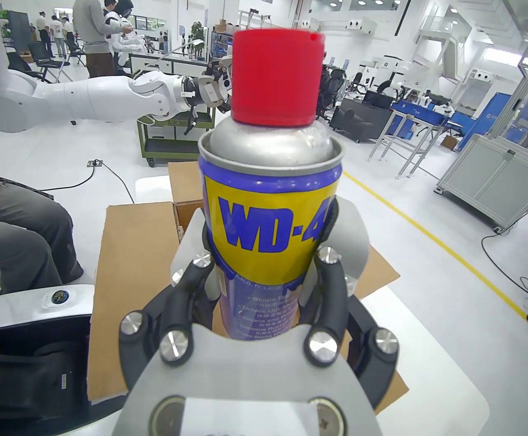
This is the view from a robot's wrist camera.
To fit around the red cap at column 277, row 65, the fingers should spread 32 millimeters.
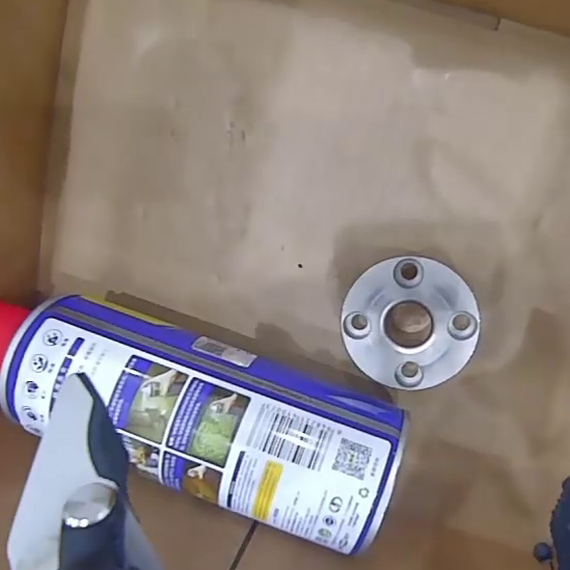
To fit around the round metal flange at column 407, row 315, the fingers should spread 57 millimeters.
